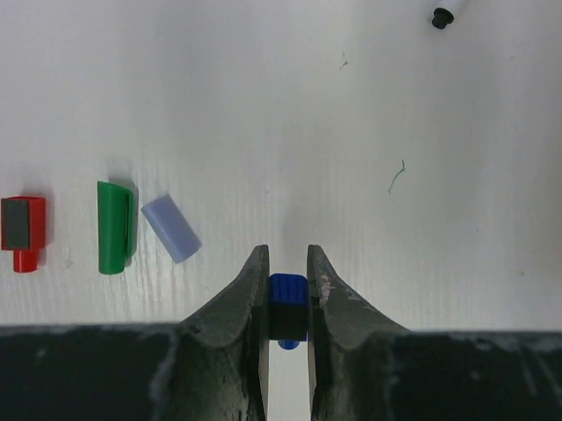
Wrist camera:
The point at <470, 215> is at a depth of 18.4 centimeters.
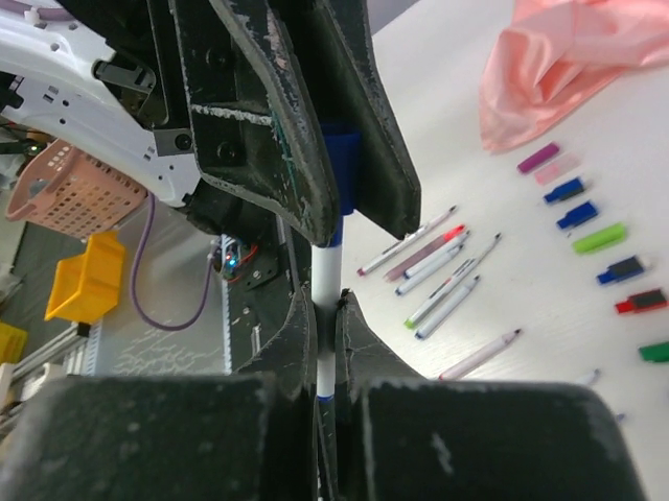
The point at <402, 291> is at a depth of 44.5 centimeters.
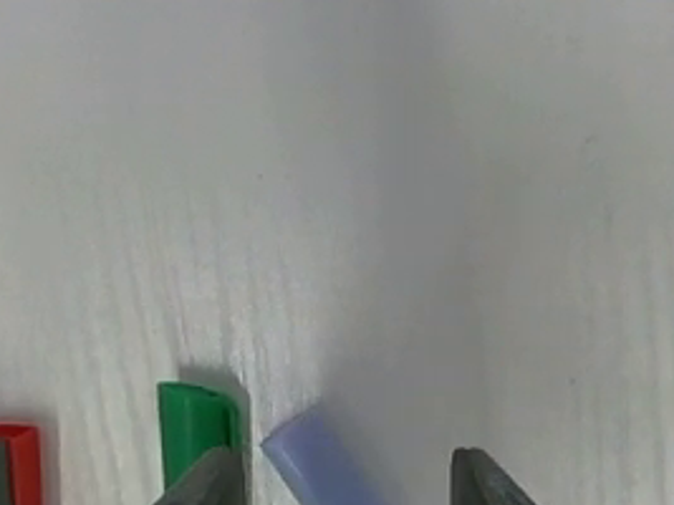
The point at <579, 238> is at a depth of 17.5 centimeters.
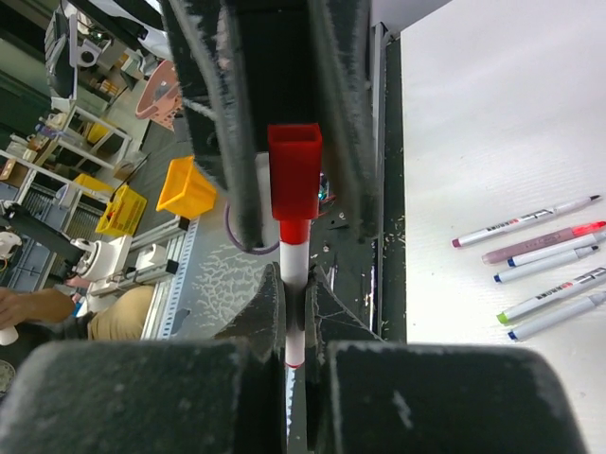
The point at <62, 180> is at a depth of 337.7 centimeters.
